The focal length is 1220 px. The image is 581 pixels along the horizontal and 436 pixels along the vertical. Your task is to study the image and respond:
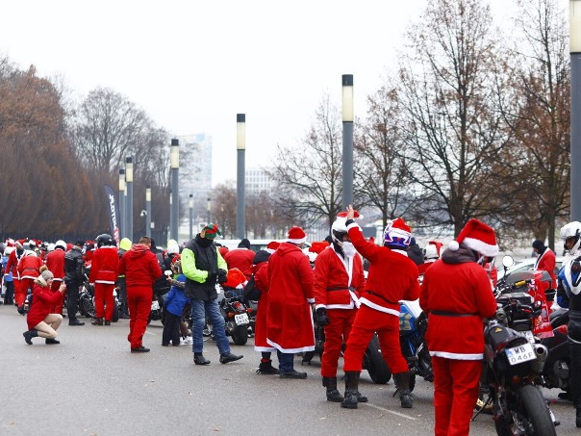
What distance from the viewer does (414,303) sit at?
1260 cm

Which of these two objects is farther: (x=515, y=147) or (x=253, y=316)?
(x=515, y=147)

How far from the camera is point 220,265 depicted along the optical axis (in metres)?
17.6

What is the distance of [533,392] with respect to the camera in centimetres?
849

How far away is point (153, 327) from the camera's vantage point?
2374cm

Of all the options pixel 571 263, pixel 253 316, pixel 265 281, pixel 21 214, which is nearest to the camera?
pixel 571 263

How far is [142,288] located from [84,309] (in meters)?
9.07

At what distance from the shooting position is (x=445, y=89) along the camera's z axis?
35.5m

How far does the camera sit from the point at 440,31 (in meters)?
35.5

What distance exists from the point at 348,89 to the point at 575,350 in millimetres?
11945

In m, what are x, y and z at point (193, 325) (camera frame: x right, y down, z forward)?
(-1.26, 1.40, 15.87)

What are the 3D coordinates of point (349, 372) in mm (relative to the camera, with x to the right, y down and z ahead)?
(552, 1445, 11393)

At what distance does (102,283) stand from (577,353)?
1429 cm

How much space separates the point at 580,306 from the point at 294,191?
1545 inches

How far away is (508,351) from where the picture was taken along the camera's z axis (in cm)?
849

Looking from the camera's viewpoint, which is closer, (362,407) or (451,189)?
(362,407)

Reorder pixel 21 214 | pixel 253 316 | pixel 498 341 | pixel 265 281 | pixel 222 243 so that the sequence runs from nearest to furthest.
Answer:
pixel 498 341
pixel 265 281
pixel 253 316
pixel 222 243
pixel 21 214

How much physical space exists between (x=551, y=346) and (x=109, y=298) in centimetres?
1391

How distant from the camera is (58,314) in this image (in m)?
19.8

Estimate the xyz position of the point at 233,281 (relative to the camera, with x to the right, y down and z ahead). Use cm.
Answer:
(-89, 99, 1902)

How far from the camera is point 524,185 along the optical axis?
31851 mm

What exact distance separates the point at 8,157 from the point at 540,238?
47.8 m

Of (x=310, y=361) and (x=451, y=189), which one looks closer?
(x=310, y=361)
